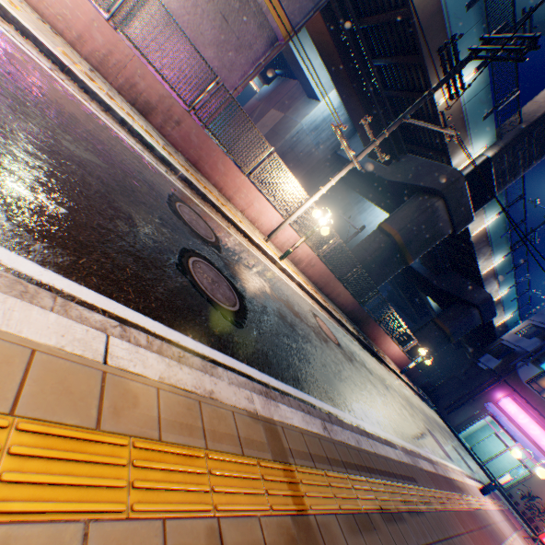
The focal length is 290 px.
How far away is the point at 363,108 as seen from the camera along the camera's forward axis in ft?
52.4

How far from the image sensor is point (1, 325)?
130 cm

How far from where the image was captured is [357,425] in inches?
205

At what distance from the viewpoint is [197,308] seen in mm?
3408

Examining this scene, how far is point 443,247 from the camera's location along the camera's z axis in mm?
25243

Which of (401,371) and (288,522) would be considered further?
(401,371)

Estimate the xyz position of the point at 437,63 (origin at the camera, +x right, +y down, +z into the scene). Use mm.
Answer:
(6773, -8589, 12355)

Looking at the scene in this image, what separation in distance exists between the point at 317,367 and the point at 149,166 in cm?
531

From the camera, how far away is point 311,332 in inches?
295

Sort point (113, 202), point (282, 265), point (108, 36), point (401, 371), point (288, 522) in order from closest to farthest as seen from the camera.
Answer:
point (288, 522)
point (113, 202)
point (108, 36)
point (282, 265)
point (401, 371)

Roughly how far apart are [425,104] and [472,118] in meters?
2.39

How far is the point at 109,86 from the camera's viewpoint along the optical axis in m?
7.31

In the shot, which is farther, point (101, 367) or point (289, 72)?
point (289, 72)

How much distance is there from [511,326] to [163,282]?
126 feet

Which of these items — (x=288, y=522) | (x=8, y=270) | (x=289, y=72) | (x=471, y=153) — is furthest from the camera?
(x=289, y=72)

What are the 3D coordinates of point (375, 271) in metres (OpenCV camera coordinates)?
(6.08, -0.06, 17.63)

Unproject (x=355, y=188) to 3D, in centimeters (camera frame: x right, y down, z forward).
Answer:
(630, -637, 2259)

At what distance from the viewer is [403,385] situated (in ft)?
60.5

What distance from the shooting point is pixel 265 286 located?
694 cm

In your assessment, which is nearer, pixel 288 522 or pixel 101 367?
pixel 101 367

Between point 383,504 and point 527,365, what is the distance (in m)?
29.3

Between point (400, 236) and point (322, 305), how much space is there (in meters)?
7.47

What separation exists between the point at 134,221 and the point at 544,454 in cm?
3140
